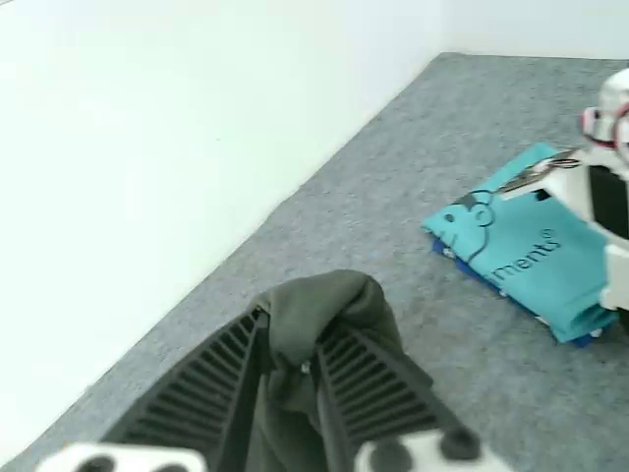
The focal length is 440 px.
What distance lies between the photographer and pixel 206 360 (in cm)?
10.2

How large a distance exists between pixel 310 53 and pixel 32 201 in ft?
1.119

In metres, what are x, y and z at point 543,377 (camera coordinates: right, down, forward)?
(0.175, 0.106, 0.338)

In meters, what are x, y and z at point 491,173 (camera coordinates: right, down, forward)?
(0.205, -0.072, 0.510)

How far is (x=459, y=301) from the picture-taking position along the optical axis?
40.9 cm

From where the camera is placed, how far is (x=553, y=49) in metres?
0.611

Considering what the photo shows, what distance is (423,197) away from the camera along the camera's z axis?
52.4 cm

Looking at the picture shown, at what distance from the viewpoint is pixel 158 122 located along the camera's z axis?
446mm

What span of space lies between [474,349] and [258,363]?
0.305 m

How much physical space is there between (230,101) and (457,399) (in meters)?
0.372

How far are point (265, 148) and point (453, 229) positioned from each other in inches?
9.76

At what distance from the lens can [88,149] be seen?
40.8cm

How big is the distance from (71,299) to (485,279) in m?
0.403

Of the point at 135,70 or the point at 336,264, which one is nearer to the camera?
the point at 135,70

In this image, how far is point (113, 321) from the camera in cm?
48.5

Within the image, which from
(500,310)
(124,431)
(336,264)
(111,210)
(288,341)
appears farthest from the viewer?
(336,264)

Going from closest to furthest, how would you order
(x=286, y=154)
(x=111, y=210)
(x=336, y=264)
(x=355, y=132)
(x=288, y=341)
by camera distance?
1. (x=288, y=341)
2. (x=111, y=210)
3. (x=336, y=264)
4. (x=286, y=154)
5. (x=355, y=132)

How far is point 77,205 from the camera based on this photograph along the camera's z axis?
0.417 meters

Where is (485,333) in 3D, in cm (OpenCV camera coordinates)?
(14.6, 8.2, 37.9)

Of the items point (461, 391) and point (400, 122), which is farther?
point (400, 122)

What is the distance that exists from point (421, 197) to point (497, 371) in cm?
23.2

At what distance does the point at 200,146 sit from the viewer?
486 millimetres
